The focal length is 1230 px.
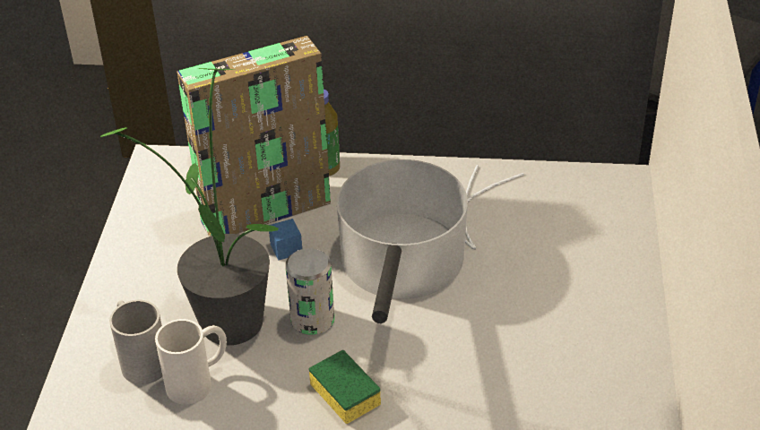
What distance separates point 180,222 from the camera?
2.025 meters

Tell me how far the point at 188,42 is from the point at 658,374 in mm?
1103

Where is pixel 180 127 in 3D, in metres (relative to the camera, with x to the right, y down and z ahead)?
(-0.401, -0.176, 2.476)

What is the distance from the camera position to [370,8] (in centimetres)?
224.9

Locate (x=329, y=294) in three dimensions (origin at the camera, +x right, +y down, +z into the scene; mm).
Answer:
(-74, 115, 1792)

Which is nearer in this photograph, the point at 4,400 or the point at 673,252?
the point at 673,252

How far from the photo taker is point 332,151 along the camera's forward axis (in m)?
2.075

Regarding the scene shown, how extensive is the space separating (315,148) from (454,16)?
449mm

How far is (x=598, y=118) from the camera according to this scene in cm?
236.7

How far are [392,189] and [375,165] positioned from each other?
0.205 ft

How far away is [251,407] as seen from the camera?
1731 millimetres

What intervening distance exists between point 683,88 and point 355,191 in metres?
0.526

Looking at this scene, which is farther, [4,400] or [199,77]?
[4,400]

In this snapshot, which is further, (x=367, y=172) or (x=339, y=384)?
(x=367, y=172)

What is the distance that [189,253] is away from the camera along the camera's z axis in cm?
179.3

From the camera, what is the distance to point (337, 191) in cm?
207.5

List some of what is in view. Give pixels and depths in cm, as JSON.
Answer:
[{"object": "mug", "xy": [188, 365], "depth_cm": 168.5}, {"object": "sponge", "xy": [345, 386], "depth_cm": 170.9}]

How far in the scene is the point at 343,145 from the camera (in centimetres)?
246.8
